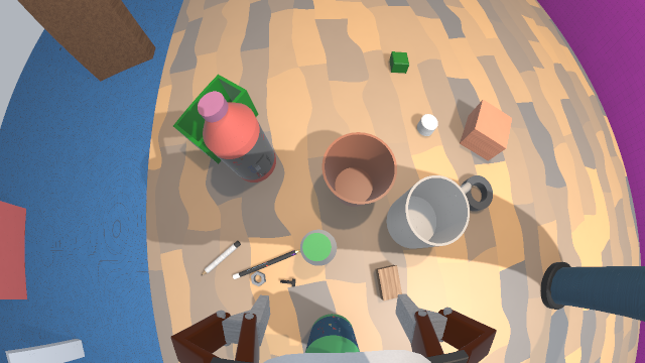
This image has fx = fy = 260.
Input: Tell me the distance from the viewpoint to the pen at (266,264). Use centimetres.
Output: 36.2 cm
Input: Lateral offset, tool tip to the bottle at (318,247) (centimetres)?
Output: 0.9 cm left
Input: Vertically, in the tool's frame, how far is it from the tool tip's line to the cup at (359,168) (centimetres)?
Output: 7.0 cm up
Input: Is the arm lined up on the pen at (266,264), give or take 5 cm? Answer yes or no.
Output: no
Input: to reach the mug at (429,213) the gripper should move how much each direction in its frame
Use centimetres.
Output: 16.0 cm right, 0.5 cm up, 23.3 cm forward
